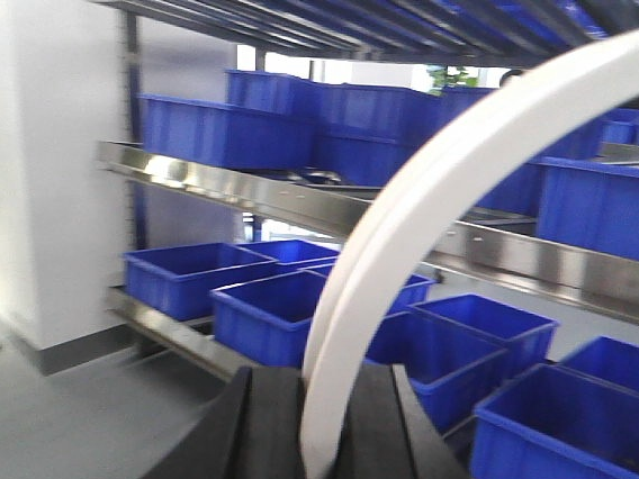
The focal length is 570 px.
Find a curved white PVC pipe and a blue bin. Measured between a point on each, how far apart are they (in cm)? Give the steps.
Curved white PVC pipe: at (523, 117), depth ≈ 8.1 cm
Blue bin: at (173, 280), depth ≈ 187.5 cm
Offset across the image ≈ 49.8 cm
Depth offset = 187.5 − 8.1 = 179.4 cm
Total distance = √(offset across the image² + depth offset²) = √(49.8² + 179.4²) = 186.2 cm
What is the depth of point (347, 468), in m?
0.083
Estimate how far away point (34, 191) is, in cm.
199.7
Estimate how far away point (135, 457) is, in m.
1.859
